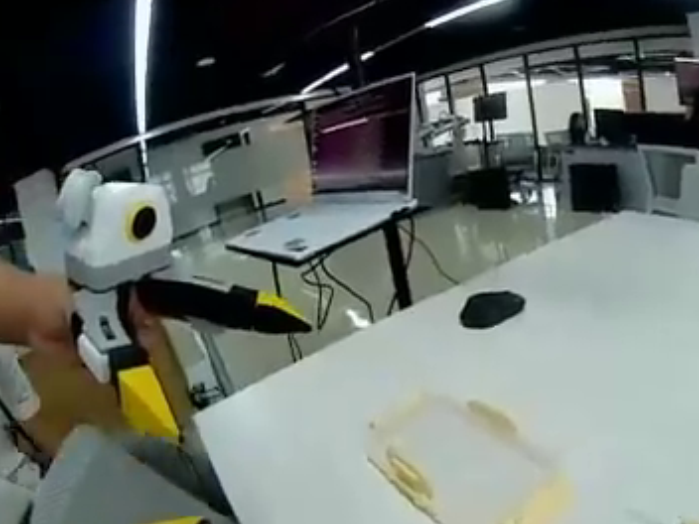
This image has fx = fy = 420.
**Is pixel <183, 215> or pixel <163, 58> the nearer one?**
Pixel <163, 58>.

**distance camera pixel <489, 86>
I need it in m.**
5.19 m.

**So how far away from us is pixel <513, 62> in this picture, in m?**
4.87 m.

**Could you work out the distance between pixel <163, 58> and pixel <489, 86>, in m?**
4.12 m.

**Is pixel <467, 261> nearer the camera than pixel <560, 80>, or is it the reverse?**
Pixel <467, 261>.

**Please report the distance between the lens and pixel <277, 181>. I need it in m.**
5.57 m.

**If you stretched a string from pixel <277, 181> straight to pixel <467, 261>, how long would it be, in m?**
3.15 m.

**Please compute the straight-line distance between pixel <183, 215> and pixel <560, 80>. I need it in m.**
5.20 m.

